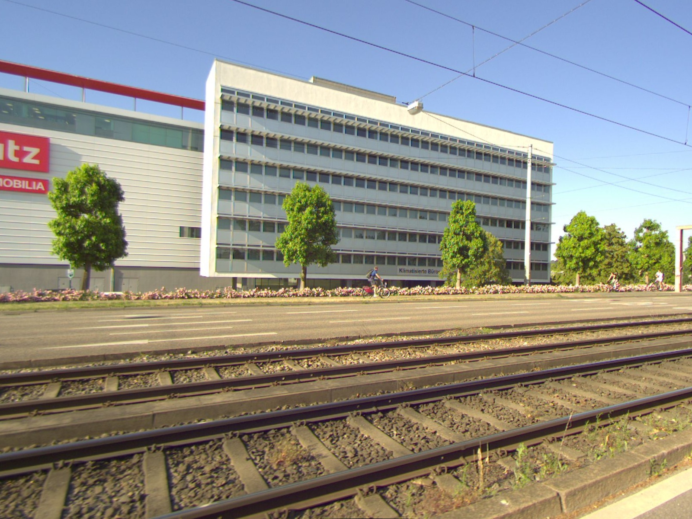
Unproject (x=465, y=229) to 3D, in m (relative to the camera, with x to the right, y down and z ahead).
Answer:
(8.77, -2.10, 30.88)

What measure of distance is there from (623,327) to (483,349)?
7090 millimetres

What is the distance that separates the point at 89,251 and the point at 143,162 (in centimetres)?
4491

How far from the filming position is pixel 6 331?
10755 millimetres

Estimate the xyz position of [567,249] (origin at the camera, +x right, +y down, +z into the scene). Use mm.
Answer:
(18984, -792, 35547)

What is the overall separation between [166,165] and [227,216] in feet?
64.5

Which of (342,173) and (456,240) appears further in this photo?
(342,173)

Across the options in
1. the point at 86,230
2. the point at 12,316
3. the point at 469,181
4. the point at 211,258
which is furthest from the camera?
the point at 469,181

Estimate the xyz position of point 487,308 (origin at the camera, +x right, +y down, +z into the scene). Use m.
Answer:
(5.94, 1.96, 17.52)

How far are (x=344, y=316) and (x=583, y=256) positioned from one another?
2952cm

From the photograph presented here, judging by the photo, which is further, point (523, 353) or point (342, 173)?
point (342, 173)

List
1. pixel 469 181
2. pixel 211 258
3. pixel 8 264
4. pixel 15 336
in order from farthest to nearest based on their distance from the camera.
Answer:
pixel 469 181, pixel 8 264, pixel 211 258, pixel 15 336

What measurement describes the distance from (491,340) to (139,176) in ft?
211

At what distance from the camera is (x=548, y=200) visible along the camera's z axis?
245 ft

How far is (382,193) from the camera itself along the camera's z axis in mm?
61136

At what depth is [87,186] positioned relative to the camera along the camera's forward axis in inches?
891

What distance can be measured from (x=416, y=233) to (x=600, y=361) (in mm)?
57130

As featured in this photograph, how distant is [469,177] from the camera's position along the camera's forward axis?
68.3m

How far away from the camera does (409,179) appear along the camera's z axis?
61449mm

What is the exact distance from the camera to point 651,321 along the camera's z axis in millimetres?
13181

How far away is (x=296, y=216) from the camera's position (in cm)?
2640

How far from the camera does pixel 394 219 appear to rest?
61837 mm
